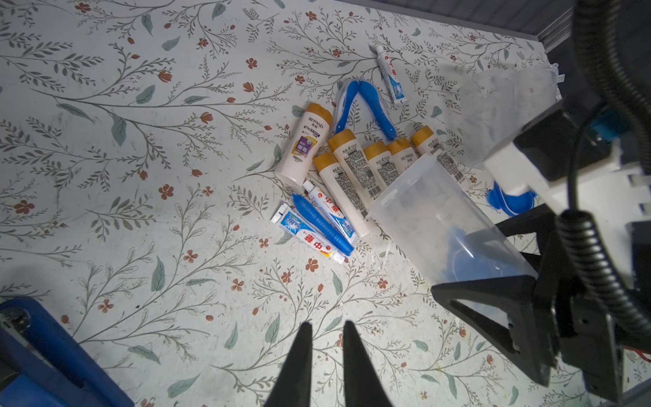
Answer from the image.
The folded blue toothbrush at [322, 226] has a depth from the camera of 11.7 in.
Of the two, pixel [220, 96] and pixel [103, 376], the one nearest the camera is pixel [103, 376].
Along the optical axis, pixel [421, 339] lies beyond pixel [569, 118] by 8.0 in.
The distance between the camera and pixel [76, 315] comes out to 8.9 in.
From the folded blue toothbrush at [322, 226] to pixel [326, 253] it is 1.3 in.
